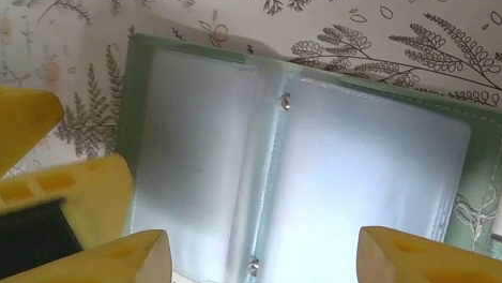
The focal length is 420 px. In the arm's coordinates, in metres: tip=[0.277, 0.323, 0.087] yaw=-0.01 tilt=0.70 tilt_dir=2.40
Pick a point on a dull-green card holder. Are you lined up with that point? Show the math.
Dull-green card holder: at (221, 128)
Going straight down, the gripper lands at: (364, 185)
Offset right in the image ≈ -0.065 m
Offset up in the image ≈ 0.018 m
Image right, in the arm's axes = (cos(yaw), sin(yaw)) = (cos(-0.01), sin(-0.01)) = (1.000, -0.010)
Image up, in the arm's axes = (-sin(yaw), cos(yaw)) = (0.010, 1.000)
Move = offset right × image right + offset up × image up = -0.065 × (1.000, -0.010) + 0.018 × (0.010, 1.000) = (-0.065, 0.019) m
Goal = tip + move = (0.277, 0.323) + (-0.065, 0.019) = (0.212, 0.342) m
Distance to move = √((-0.065)² + 0.019²) = 0.068 m
Lined up (within 0.02 m)? 0.068 ≥ 0.02, so no
